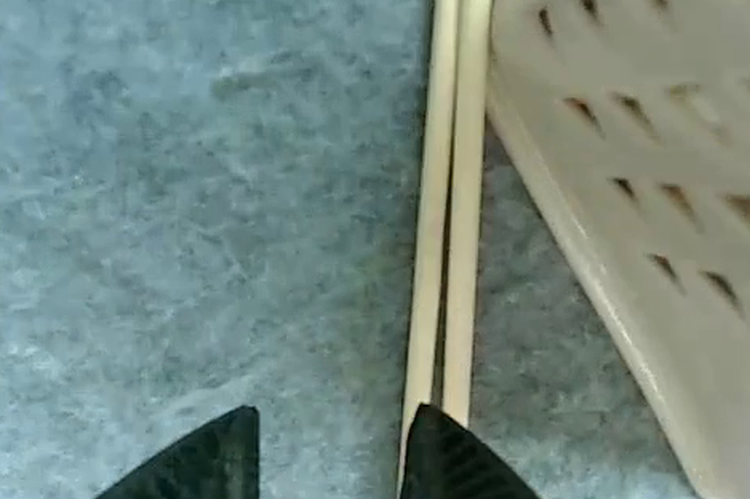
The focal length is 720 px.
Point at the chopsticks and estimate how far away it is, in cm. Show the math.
Location: (454, 146)
Edge pixels: (419, 198), (480, 202)
Size in the image = √((480 - 419)² + (202 - 198)²) = 61 px
Real size ≈ 1.3 cm
Distance = focal length · real size / size in the image = 720 · 1.3 / 61 = 15.3 cm
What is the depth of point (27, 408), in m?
0.152
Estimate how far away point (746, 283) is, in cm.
10.7
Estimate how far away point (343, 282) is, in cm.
15.5
